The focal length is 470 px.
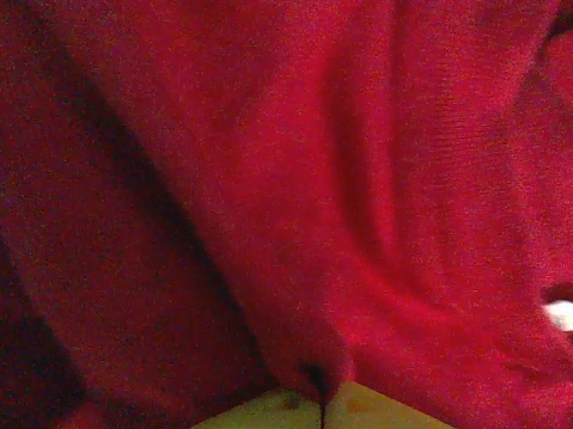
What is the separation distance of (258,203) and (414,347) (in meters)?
0.05

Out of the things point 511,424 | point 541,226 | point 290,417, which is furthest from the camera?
point 511,424

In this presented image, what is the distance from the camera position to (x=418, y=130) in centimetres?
9.1

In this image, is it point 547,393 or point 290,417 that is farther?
point 547,393

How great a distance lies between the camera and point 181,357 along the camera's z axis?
84 millimetres

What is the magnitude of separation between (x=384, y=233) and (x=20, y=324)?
0.225ft

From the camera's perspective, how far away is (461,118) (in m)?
0.09

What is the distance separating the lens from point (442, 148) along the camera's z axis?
0.302 ft

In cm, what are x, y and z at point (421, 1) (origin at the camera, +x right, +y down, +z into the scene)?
(2.5, -4.0, 8.7)

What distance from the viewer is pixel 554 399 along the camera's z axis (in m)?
0.14

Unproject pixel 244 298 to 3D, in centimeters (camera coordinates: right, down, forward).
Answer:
(-0.7, 1.5, 8.3)

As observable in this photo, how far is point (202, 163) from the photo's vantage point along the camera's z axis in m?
0.08

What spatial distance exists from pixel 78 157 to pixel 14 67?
0.02 m

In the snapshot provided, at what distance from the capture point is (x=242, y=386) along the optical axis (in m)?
0.09

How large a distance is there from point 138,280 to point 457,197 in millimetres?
64

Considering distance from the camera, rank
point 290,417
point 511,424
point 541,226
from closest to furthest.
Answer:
point 290,417 → point 541,226 → point 511,424

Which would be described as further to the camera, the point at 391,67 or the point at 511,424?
the point at 511,424

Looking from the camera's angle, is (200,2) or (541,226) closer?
(200,2)

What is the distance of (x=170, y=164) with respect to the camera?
0.257ft

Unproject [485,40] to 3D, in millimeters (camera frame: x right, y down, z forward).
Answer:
(38, -34, 89)

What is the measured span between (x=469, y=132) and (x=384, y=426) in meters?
0.06

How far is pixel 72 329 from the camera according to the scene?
0.260 ft

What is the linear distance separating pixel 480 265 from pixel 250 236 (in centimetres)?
5.2
